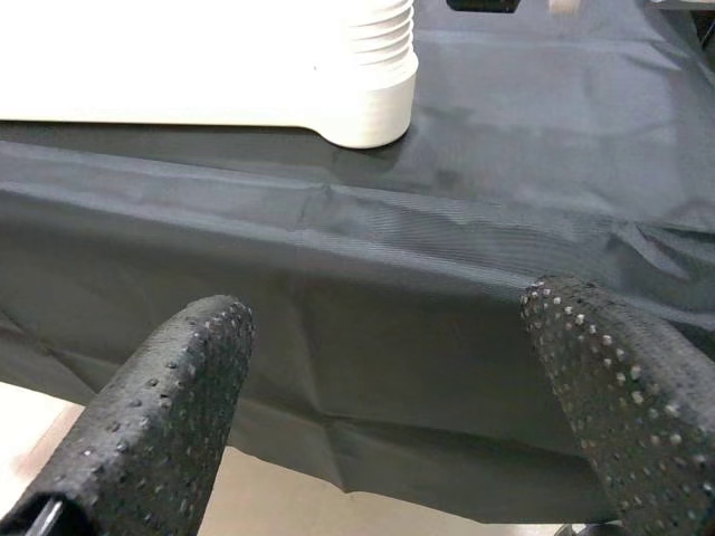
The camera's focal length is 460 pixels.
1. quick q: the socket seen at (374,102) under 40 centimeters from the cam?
Yes
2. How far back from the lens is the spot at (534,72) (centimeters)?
Approx. 28.7 centimeters
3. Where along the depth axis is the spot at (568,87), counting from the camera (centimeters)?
Approx. 27.5 centimeters
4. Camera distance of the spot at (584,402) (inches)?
Approx. 3.1 inches
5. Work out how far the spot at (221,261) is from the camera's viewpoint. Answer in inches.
Approx. 8.9 inches
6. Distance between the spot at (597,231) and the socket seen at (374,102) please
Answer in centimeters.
Approx. 12.4 centimeters
